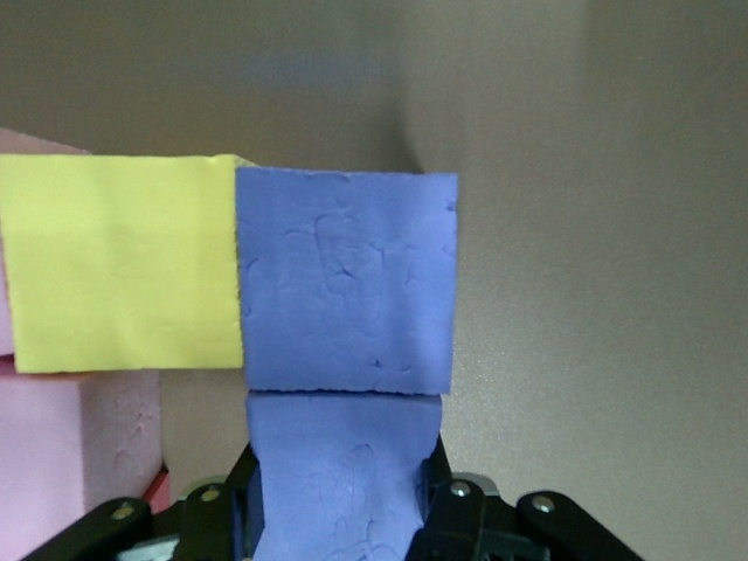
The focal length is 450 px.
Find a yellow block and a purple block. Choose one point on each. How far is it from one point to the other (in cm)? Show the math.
Yellow block: at (120, 242), depth: about 11.8 cm
Purple block: at (346, 254), depth: about 12.1 cm
Offset in the image plane: about 5.9 cm
Depth offset = 12.1 - 11.8 = 0.3 cm
Straight-line distance = sqrt(offset in the image plane^2 + depth offset^2) = sqrt(5.9^2 + 0.3^2) = 5.9 cm
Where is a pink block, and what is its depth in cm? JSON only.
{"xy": [78, 433], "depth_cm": 12.8}
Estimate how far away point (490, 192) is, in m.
0.18
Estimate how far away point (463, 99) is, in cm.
17.4
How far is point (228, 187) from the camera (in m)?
0.12
